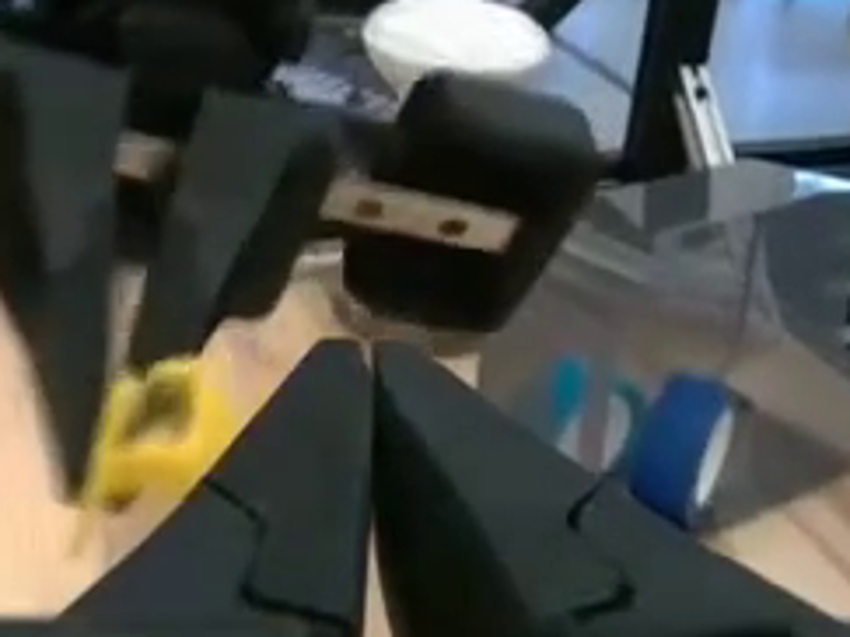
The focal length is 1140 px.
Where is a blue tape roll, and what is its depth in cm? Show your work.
Position in the image: (683, 439)
Opposite edges: (640, 430), (721, 462)
Size in the image = sqrt((721 - 640)^2 + (462 - 430)^2) = 87 px
Physical size ≈ 3.7 cm
Depth = focal length * physical size / size in the image = 1140 * 3.7 / 87 = 48.5 cm
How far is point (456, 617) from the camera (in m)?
0.075
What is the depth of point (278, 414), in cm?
8.7
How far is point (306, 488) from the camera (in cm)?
7.4
